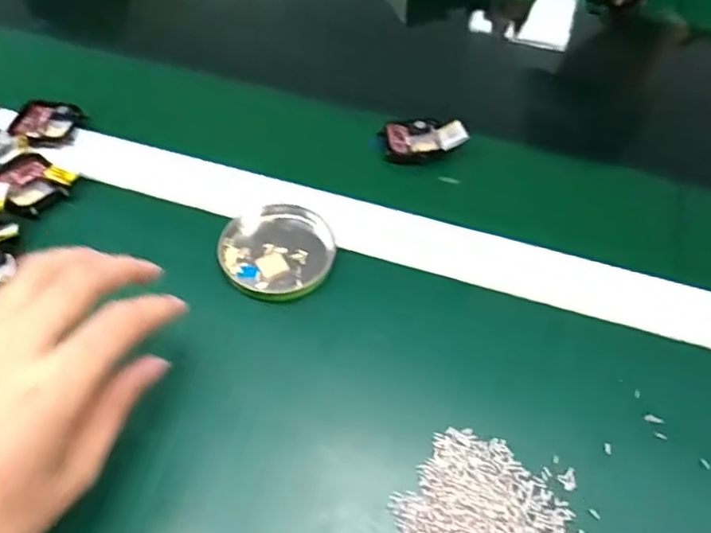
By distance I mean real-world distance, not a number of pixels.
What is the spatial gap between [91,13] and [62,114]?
37.49 inches

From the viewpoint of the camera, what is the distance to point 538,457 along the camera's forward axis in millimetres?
304

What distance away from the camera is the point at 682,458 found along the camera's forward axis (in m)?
0.307

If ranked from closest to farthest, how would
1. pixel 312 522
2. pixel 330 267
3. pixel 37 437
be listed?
pixel 37 437 → pixel 312 522 → pixel 330 267

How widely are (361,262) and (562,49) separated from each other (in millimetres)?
769

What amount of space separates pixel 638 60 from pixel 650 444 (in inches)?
30.79

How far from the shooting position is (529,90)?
40.60 inches

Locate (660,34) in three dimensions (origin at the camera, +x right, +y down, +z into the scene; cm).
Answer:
(43.4, -33.1, 89.8)

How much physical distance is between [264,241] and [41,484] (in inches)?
7.24

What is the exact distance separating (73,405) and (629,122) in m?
0.965

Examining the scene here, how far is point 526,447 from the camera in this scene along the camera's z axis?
0.308 m

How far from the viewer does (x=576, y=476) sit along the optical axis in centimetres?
29.9

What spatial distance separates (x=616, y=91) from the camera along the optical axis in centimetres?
96.8

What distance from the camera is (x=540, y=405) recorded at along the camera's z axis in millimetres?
321

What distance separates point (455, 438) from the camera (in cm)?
30.8

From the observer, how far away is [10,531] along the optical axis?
229 mm

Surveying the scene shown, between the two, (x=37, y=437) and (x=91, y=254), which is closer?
(x=37, y=437)

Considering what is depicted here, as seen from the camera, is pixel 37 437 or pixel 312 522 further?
pixel 312 522

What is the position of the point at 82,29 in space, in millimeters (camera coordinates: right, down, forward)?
(-547, -476, 1267)

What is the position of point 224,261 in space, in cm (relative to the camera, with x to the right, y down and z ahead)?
(-7.7, -0.3, 37.0)

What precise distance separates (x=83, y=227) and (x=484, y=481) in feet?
0.911

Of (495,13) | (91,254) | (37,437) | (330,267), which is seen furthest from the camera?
(495,13)
